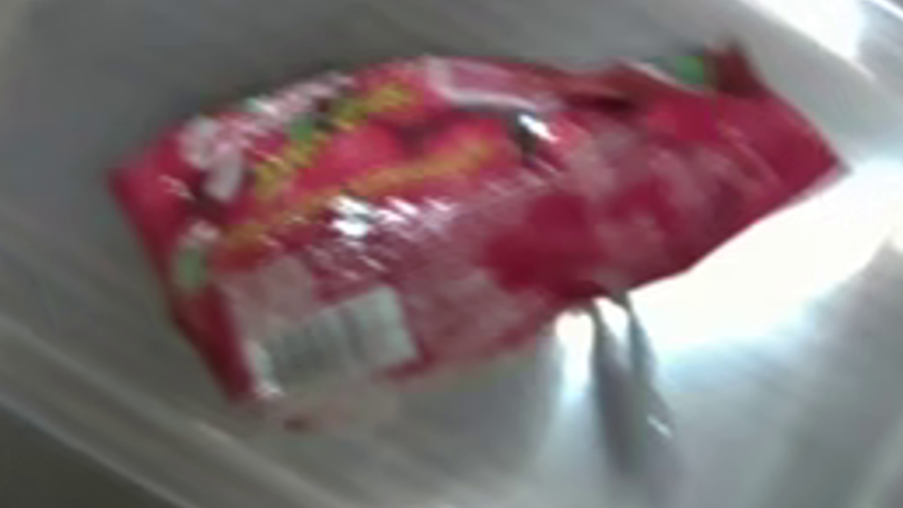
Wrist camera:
Query: How broad is the red snack wrapper in mm?
Result: 61 mm.
Query: Report the longest visible dimension of the red snack wrapper. Answer in mm.
Result: 129 mm.
Query: From this vantage point, how far off is the red snack wrapper in mm?
Result: 226 mm.
